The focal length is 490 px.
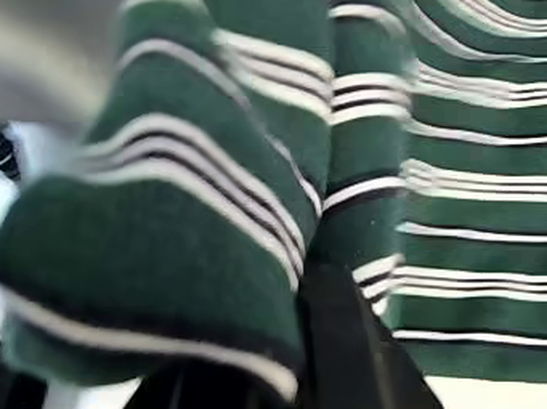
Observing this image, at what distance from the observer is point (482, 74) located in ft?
0.686

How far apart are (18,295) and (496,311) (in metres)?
0.164

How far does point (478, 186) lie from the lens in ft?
0.630

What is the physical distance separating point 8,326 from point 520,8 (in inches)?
9.18

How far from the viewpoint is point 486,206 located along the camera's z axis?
0.189 metres

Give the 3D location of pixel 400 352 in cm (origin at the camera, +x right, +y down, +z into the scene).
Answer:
(1.7, 2.0, 6.4)

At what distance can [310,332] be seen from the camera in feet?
0.211

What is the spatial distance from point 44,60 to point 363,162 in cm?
12.0

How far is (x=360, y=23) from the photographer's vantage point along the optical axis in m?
0.108

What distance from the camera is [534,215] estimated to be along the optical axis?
0.183 m

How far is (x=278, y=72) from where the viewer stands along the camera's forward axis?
0.287 feet

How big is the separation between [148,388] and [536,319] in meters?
0.157

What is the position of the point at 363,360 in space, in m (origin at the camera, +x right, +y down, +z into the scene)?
(0.011, 0.020, 0.061)

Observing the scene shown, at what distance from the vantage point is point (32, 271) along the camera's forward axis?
0.213 feet

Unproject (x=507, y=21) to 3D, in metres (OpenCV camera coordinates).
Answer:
(0.105, -0.082, 0.215)

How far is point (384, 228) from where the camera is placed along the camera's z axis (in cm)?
9.8
